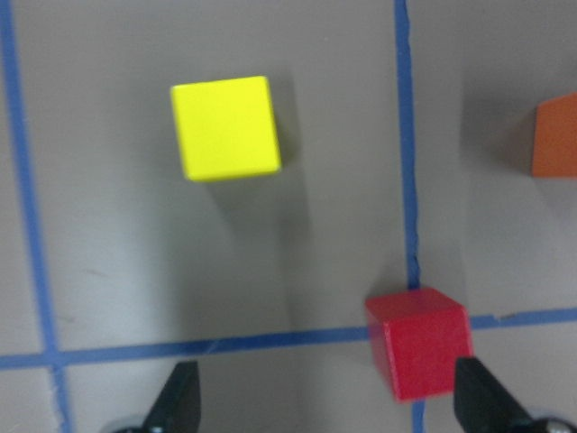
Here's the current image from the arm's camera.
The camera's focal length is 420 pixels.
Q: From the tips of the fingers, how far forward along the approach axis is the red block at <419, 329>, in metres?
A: 0.072
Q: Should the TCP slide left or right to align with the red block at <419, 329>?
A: right
